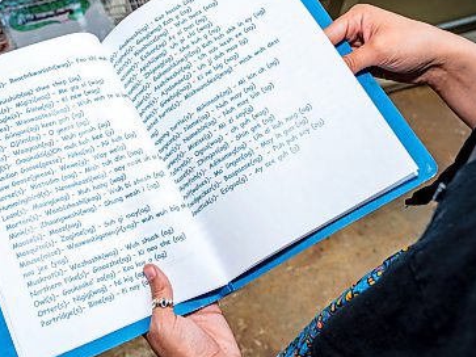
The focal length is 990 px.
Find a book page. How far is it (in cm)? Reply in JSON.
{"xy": [64, 194], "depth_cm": 88.5}
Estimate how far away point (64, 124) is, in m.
0.909
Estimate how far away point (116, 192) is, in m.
0.894
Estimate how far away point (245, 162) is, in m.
0.881
